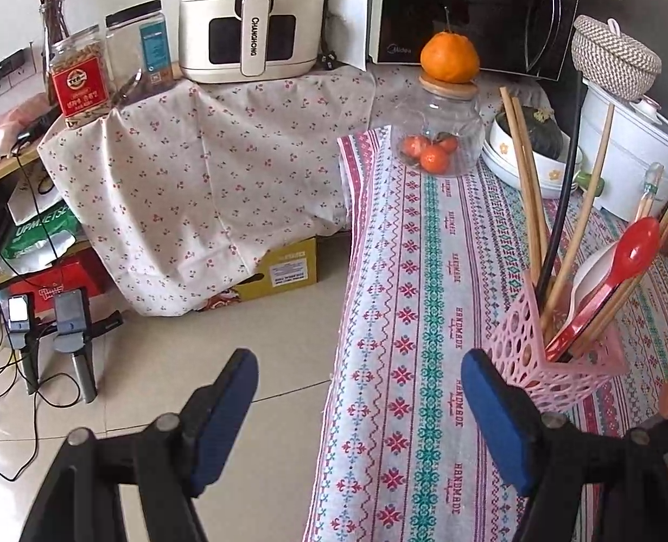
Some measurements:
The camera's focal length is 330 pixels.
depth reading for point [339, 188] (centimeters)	63
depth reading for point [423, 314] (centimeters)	29
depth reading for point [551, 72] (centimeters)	50
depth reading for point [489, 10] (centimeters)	39
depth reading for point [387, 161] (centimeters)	46
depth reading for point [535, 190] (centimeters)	17
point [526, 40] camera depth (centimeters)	45
